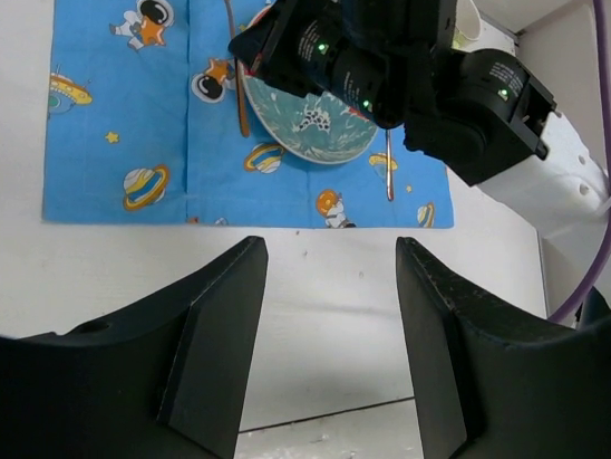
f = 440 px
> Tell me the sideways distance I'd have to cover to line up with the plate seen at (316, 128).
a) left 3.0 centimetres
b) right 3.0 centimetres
a
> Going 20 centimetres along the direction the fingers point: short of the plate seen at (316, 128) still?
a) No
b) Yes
b
